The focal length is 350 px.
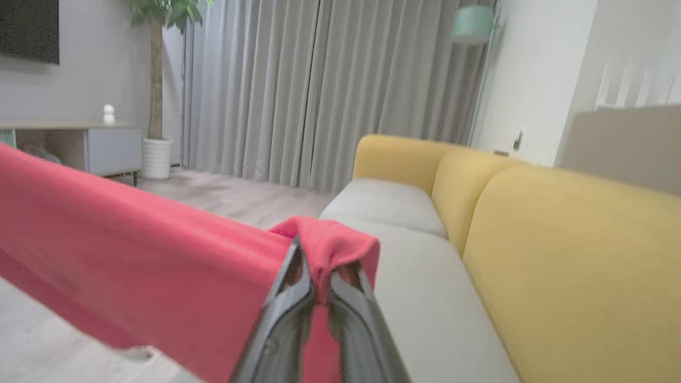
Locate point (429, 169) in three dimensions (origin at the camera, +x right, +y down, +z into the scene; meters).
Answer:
(0.632, -0.154, 2.522)

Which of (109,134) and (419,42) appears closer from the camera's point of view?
(109,134)

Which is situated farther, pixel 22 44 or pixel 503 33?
pixel 503 33

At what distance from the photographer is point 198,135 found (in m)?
3.696

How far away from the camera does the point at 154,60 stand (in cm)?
291.1

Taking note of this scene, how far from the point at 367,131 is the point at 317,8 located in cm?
124.0

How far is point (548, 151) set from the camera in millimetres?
1526

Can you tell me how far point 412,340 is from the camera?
608mm

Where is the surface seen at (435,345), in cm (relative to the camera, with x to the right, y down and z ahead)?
(17.0, 27.5, 60.7)

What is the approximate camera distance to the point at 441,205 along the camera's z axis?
6.288 ft

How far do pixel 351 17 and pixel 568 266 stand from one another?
10.611 ft

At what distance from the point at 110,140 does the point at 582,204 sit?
271.0cm

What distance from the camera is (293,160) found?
3.610 m

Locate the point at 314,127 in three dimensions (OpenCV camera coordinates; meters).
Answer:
(-0.269, -0.644, 3.529)

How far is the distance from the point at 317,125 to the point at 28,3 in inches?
90.92

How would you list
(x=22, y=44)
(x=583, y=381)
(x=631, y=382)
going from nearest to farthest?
1. (x=631, y=382)
2. (x=583, y=381)
3. (x=22, y=44)

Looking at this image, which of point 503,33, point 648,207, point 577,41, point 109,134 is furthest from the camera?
point 503,33

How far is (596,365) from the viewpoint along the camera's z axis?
463 millimetres

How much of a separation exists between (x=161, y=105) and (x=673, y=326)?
11.218 feet

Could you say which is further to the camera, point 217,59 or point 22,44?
point 217,59

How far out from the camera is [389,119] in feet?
11.217

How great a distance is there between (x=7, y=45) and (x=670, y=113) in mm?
2928

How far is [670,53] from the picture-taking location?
4.207 ft
